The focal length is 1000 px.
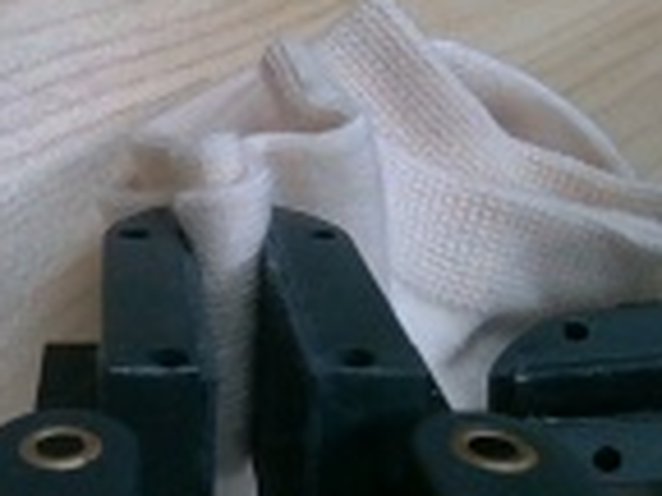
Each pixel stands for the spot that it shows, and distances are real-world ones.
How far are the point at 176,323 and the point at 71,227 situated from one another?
2.14 inches

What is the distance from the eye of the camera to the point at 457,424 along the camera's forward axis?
75 mm

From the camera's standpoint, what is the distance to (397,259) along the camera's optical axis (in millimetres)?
126

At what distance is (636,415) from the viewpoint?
115 millimetres

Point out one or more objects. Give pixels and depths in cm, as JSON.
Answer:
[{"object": "sock", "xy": [434, 176], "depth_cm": 12.5}]

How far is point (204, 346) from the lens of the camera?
8.1 cm

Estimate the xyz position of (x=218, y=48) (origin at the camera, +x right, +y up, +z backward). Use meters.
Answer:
(-0.019, 0.032, -0.162)

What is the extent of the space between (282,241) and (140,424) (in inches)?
1.01

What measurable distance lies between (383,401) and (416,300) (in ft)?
0.177

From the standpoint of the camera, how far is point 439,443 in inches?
2.85

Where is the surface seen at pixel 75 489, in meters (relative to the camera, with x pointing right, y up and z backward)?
(-0.017, -0.016, -0.065)

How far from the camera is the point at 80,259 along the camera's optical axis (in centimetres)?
13.0

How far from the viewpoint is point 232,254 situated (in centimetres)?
9.3

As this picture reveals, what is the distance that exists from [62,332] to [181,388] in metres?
0.052

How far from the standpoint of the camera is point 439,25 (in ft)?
0.647
